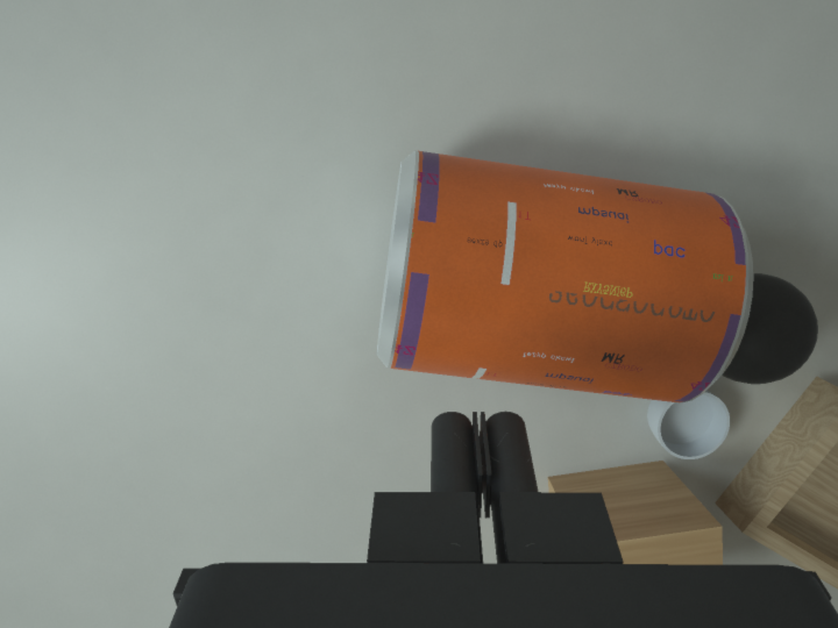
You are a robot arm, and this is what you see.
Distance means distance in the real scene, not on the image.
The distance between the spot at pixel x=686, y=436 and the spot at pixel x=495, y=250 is 150 mm.
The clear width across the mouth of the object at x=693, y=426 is 28 mm.
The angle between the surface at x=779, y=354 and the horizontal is 11 deg.
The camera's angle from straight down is 14 deg.
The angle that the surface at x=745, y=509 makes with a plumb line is 0 deg.
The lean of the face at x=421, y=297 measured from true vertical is 83 deg.
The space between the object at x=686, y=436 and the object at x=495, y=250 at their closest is 22 mm.
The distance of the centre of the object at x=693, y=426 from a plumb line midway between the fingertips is 113 mm.
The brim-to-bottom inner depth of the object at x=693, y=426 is 11 mm.
